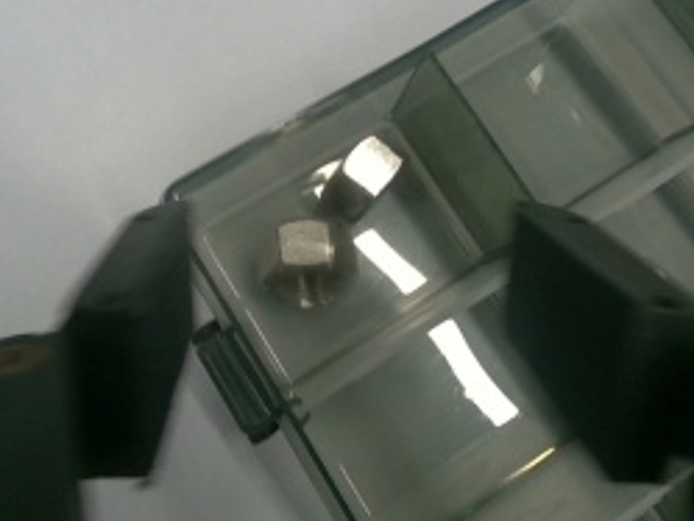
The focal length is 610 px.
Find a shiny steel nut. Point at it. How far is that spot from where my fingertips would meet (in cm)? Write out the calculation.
Where the fingertips would meet: pixel (342, 254), depth ≈ 11.2 cm
Shiny steel nut: pixel (363, 176), depth ≈ 14.1 cm
Forward = object depth - fingertip depth = 14.1 - 11.2 = 2.9 cm
Right of the fingertips ≈ 0.7 cm
Down from the fingertips ≈ -1.6 cm
Straight-line distance = √(forward² + right² + down²) = √(2.9² + 0.7² + (-1.6)²) = 3.4 cm
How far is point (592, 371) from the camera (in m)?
0.08
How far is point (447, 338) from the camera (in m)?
0.16
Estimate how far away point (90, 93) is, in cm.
16.5
